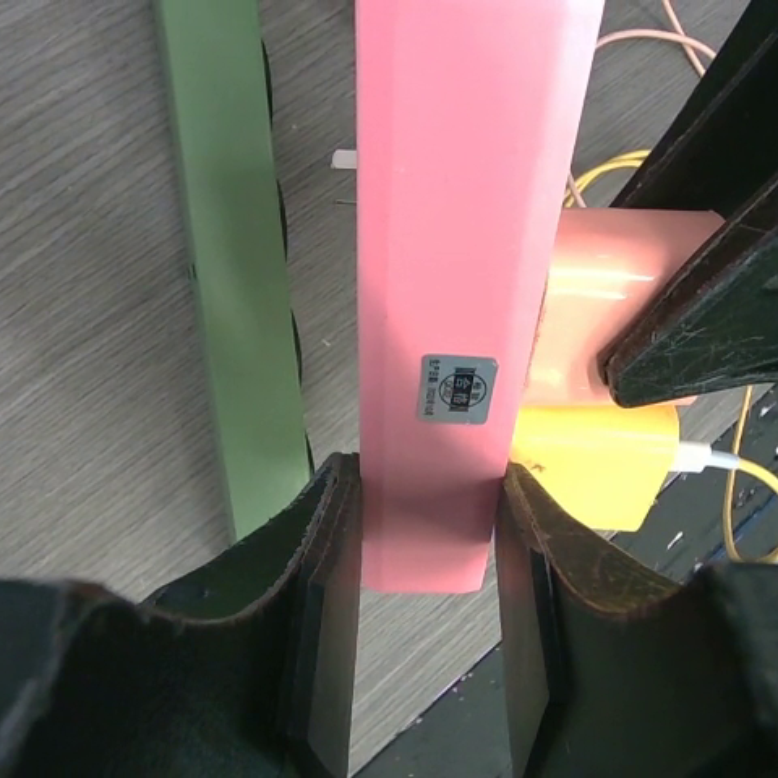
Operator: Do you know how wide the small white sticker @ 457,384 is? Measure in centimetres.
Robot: The physical width of the small white sticker @ 457,384 comes out to 1.3 centimetres.
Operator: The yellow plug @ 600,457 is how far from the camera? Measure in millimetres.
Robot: The range from the camera to the yellow plug @ 600,457 is 149 millimetres.
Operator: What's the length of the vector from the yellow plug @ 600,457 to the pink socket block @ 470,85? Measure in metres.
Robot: The pink socket block @ 470,85 lies at a distance from the yellow plug @ 600,457 of about 0.093 metres.
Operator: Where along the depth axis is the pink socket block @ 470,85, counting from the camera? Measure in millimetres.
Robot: In camera coordinates, the pink socket block @ 470,85 has a depth of 81 millimetres.
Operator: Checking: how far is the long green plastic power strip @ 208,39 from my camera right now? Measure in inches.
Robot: The long green plastic power strip @ 208,39 has a depth from the camera of 7.5 inches.
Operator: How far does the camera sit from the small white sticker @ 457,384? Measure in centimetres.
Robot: The depth of the small white sticker @ 457,384 is 11.3 centimetres.
